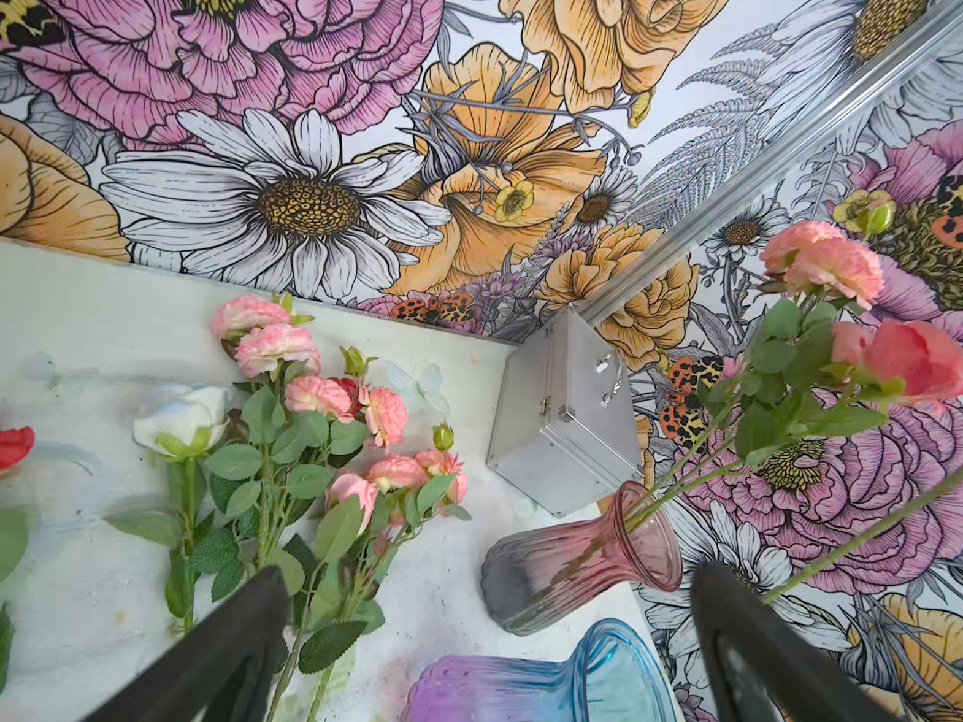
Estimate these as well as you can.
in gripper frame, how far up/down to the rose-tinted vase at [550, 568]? It's 312 millimeters down.
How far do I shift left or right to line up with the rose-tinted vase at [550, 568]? Roughly 61 millimeters to the right.
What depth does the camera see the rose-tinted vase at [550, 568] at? 454 millimeters or so.
